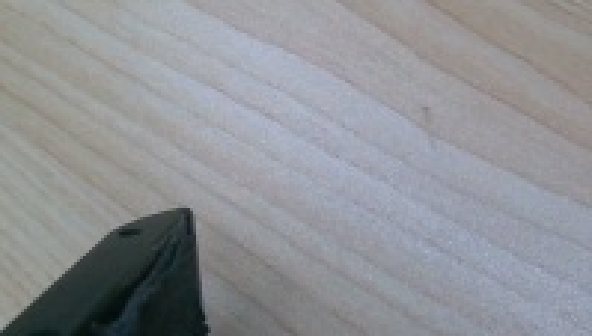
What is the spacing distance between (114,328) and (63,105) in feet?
0.254

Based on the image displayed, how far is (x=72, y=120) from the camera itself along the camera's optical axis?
130 millimetres

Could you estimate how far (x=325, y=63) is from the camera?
0.428 feet

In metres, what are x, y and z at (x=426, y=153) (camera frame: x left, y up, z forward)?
(-0.024, 0.003, 0.117)

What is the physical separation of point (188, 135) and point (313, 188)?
27 millimetres

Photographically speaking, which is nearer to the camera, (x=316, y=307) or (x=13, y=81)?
(x=316, y=307)

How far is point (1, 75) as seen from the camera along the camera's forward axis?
138 mm

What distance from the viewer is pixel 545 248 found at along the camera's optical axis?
4.09 inches

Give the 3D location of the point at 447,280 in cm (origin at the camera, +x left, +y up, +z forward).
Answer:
(-2.5, -1.9, 10.3)

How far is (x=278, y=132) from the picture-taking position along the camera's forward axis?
123 mm

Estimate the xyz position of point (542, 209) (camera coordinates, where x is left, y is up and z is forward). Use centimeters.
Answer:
(-4.3, -0.7, 10.8)

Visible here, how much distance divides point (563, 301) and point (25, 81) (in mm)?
110

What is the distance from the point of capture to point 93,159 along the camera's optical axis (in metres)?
0.125

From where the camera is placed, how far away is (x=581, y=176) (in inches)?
4.32

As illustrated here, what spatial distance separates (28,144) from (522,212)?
9.1 cm

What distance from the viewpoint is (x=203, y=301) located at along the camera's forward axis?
0.108 m

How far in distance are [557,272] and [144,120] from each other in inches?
3.17

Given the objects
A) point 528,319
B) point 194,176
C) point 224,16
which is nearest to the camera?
point 528,319

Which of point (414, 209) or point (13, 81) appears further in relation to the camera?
point (13, 81)

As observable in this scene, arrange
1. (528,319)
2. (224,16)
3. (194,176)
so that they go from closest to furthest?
(528,319)
(194,176)
(224,16)

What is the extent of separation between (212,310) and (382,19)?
0.069 meters

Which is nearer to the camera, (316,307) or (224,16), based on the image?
(316,307)

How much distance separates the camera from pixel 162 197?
0.119 meters
